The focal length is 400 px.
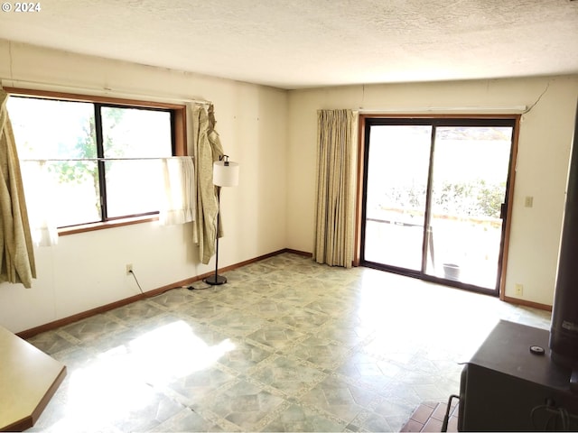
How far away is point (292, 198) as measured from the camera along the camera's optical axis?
616cm

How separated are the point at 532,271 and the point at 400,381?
2.33 m

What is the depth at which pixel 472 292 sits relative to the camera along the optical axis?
186 inches

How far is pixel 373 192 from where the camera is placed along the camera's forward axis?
5531 mm

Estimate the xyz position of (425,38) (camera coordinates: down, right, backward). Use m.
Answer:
(-1.17, 0.90, -2.65)

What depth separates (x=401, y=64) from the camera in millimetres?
3596

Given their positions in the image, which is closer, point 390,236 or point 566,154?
point 566,154

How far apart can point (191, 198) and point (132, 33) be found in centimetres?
214

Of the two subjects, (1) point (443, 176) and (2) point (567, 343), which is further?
(1) point (443, 176)

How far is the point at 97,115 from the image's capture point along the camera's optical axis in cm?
383

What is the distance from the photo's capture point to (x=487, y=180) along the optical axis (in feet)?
15.1

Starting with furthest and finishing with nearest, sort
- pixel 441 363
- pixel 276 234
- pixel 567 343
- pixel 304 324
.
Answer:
pixel 276 234 → pixel 304 324 → pixel 441 363 → pixel 567 343

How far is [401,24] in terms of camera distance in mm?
2363

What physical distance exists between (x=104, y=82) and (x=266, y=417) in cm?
321

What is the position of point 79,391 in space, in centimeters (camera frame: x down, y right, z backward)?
(117, -140, -271)

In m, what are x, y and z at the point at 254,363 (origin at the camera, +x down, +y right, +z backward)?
(1.13, -0.27, -3.12)

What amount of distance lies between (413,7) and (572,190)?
1220 millimetres

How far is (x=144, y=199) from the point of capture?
14.3 ft

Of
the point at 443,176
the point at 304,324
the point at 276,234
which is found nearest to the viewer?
the point at 304,324

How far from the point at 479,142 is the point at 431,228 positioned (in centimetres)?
116

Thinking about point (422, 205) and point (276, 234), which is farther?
point (276, 234)

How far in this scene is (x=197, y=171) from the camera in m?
4.64

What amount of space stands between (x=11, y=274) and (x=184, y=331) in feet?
4.69
